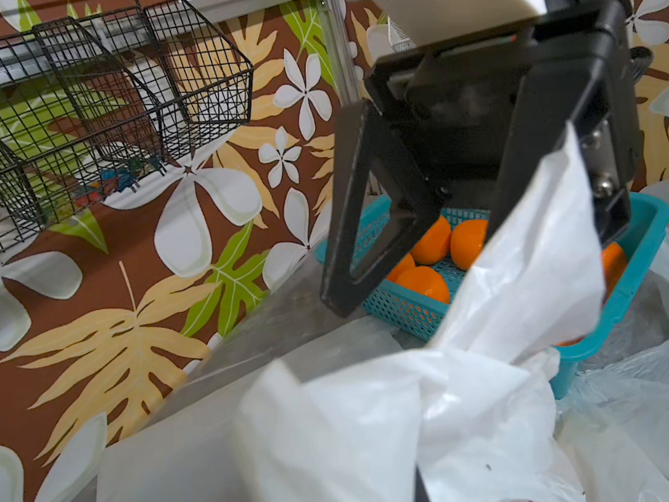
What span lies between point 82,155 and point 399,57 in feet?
1.446

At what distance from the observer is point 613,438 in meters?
0.290

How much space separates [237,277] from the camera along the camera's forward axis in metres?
0.684

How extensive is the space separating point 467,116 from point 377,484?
12.3cm

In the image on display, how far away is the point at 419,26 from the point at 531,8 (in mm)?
40

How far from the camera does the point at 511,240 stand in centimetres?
9.2

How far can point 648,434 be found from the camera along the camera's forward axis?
0.939 ft

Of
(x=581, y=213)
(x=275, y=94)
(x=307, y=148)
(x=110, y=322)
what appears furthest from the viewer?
(x=307, y=148)

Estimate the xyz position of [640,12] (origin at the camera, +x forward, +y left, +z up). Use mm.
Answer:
(494, -408, 298)

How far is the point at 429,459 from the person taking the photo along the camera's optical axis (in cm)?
8.2

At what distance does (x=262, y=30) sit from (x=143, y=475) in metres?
0.590

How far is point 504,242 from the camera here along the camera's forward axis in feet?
0.303

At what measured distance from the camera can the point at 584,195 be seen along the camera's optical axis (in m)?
0.097

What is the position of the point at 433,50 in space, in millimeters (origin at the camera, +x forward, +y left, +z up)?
(149, -38, 70)

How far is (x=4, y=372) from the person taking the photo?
0.472 metres

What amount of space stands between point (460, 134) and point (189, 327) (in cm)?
55.3

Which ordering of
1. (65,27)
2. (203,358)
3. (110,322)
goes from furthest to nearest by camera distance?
(203,358), (110,322), (65,27)

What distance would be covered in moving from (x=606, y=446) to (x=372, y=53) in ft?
2.293

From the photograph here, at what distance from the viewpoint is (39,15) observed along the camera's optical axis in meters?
0.453

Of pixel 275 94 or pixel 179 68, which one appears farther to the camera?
pixel 275 94

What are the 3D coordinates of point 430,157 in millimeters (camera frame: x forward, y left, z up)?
(179, -44, 39)

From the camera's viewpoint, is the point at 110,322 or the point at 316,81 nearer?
the point at 110,322

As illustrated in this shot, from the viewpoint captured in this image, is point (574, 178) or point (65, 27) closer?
point (574, 178)
